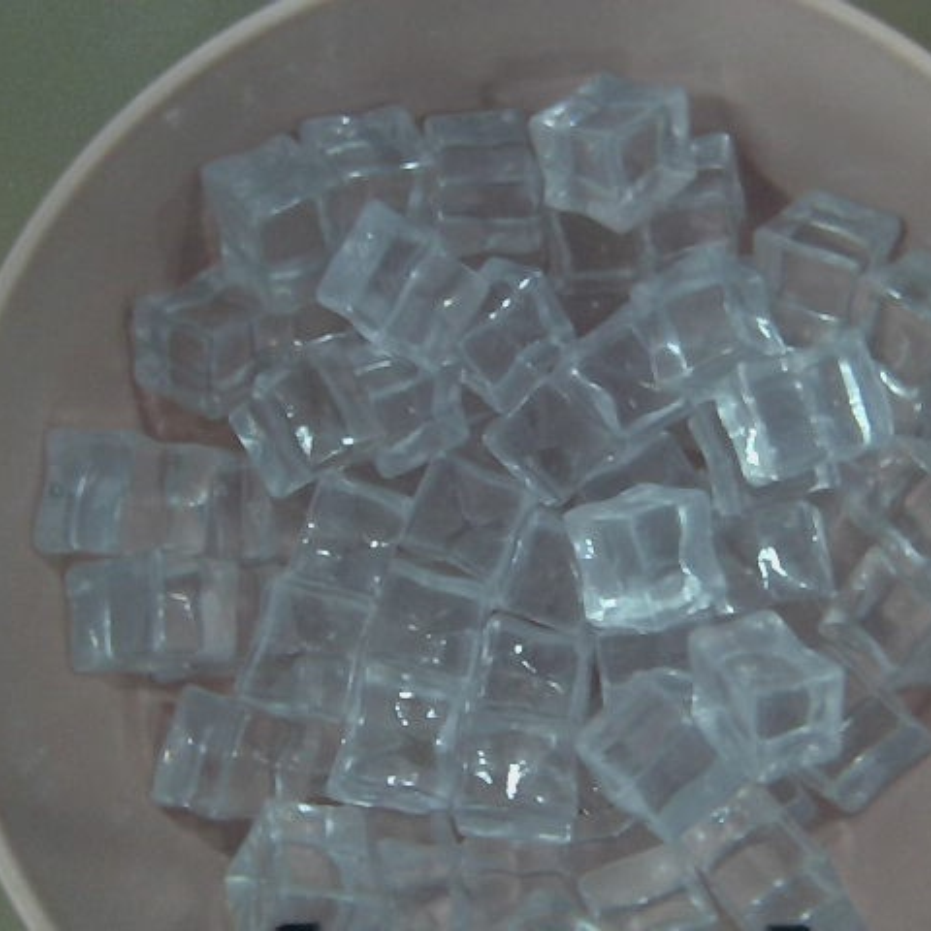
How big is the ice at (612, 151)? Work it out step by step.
True size ≈ 3.0 cm
Edges: (604, 74), (621, 232)
Size in pixels = √((621 - 604)² + (232 - 74)²) = 159 px
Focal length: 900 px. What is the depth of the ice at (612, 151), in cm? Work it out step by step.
Distance from the camera = focal length · true size / size in pixels = 900 · 3.0 / 159 = 17.0 cm
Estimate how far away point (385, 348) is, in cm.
19.1
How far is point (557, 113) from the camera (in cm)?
18.0
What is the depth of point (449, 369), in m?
0.193
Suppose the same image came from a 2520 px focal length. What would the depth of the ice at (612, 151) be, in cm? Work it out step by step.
Distance from the camera = focal length · true size / size in pixels = 2520 · 3.0 / 159 = 47.5 cm
